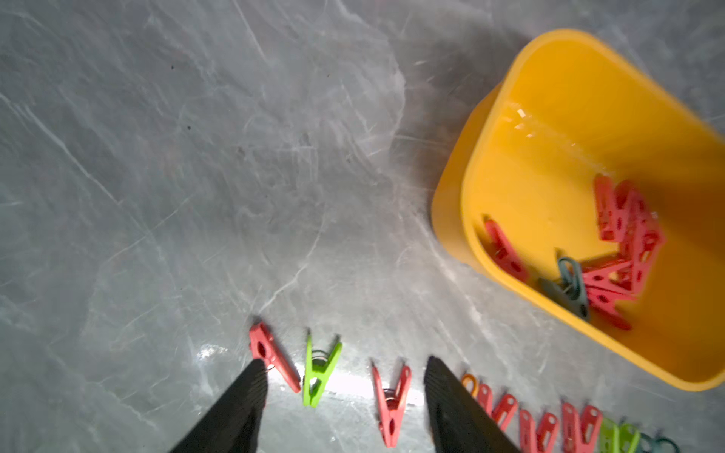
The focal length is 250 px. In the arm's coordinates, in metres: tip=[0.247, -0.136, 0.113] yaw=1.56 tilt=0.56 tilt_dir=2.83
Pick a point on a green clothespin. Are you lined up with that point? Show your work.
Green clothespin: pixel (318, 372)
Going straight down, the gripper lands at: (327, 305)
Error right in the picture ≈ -0.008 m
Error up in the picture ≈ -0.044 m
Picture right, in the arm's axes = (cos(yaw), sin(yaw)) = (cos(1.56), sin(1.56)) = (0.011, 1.000)
Picture up, in the arm's axes = (-sin(yaw), cos(yaw)) = (-1.000, 0.011)
Move = error right × picture right + error up × picture up = -0.008 × (0.011, 1.000) + (-0.044) × (-1.000, 0.011) = (0.044, -0.008) m
Goal = tip + move = (0.247, -0.136) + (0.044, -0.008) = (0.291, -0.144) m
Length of the move = √(0.044² + (-0.008)²) = 0.045 m
Lined up (within 0.02 m)? 0.045 ≥ 0.02, so no
